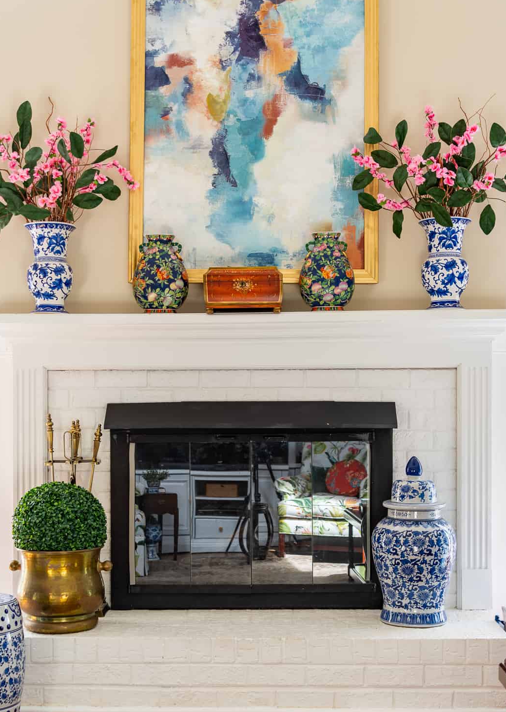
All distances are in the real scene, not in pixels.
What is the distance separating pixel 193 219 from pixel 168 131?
1.21 feet

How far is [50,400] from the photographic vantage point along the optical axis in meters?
3.19

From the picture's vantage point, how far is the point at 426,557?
2862 mm

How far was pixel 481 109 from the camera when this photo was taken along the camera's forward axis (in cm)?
319

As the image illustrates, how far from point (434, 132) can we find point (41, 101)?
159cm

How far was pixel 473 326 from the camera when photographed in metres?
3.05

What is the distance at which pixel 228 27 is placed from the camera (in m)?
3.22

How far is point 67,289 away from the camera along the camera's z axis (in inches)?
123

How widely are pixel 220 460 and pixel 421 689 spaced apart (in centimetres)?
108

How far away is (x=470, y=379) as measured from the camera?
314 centimetres

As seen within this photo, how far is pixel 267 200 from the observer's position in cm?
321

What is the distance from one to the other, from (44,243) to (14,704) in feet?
5.31

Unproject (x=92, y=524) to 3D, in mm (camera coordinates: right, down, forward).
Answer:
(-572, 599, 2882)

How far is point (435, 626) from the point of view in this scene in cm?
290

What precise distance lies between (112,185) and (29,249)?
1.52ft

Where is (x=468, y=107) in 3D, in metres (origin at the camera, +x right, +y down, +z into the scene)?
(0.87, -1.00, 3.21)

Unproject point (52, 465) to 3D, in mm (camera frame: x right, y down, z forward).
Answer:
(-778, 426, 3136)

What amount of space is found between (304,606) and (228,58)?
2.19 m
